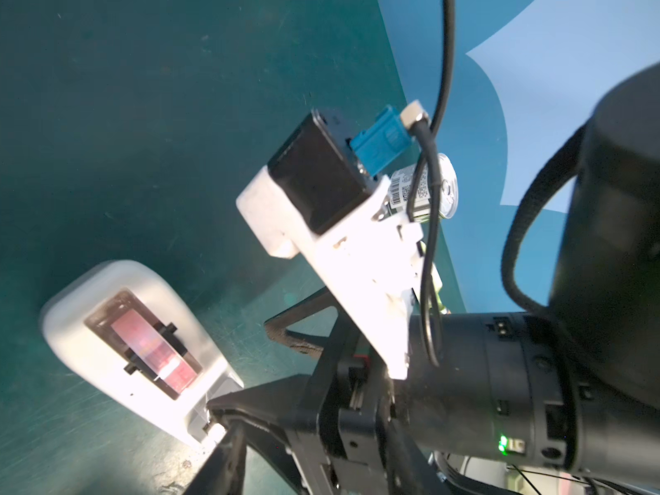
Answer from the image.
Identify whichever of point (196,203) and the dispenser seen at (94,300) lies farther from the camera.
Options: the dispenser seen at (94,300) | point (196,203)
point (196,203)
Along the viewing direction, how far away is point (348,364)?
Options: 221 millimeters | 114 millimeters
114 millimeters
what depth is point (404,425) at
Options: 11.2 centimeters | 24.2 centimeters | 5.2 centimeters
11.2 centimeters
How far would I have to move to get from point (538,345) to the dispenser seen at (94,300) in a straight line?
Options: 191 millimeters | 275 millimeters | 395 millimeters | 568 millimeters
191 millimeters
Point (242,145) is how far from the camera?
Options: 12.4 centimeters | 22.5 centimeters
22.5 centimeters
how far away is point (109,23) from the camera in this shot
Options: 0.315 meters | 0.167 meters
0.167 meters
